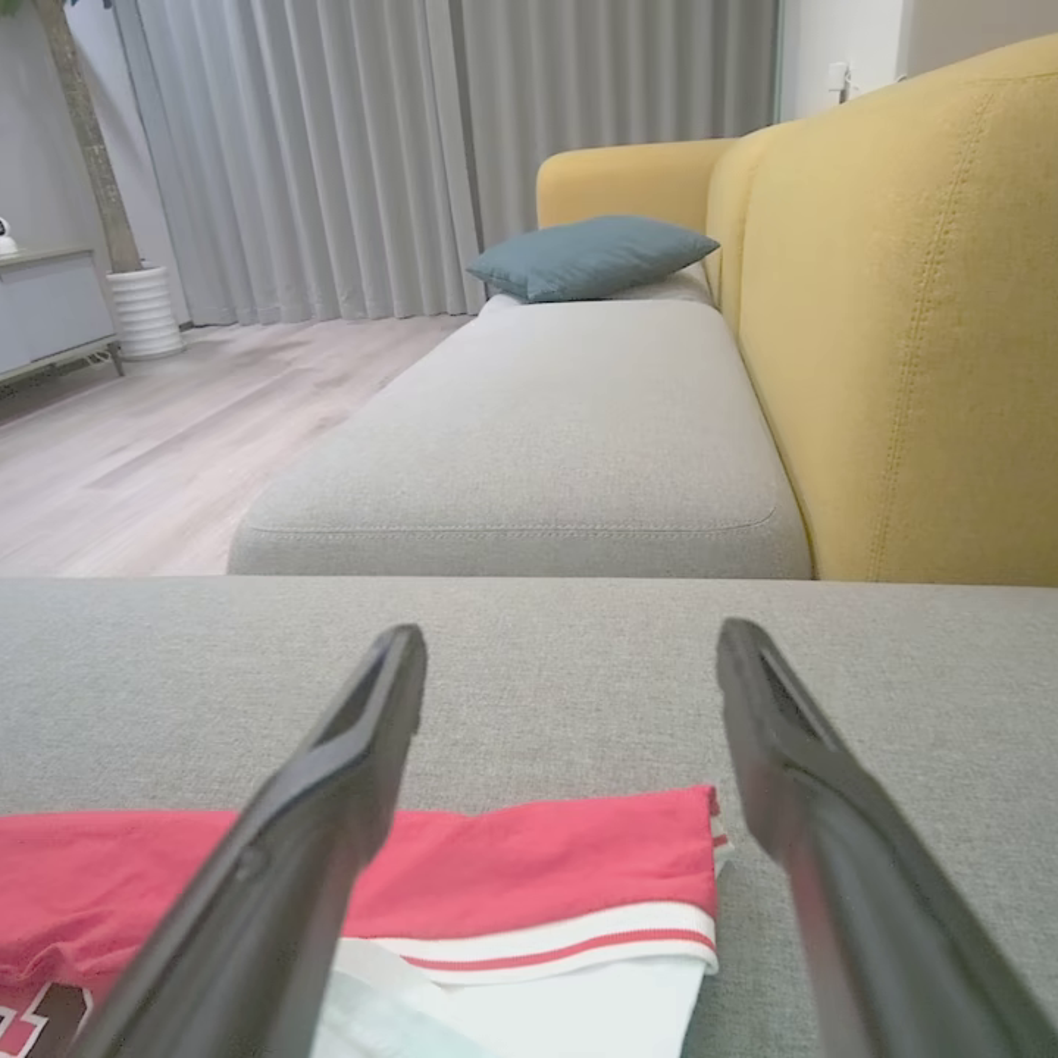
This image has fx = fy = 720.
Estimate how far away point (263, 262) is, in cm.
373.0
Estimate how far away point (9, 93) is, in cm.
271.7
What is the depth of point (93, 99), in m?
2.999
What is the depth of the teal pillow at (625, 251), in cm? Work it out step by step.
Real size ≈ 54.1 cm
Edges: (483, 281), (705, 235)
Apparent size = √((705 − 483)² + (281 − 235)²) = 227 px
Depth = focal length × real size ÷ apparent size = 720 × 54.1 ÷ 227 = 171.6 cm
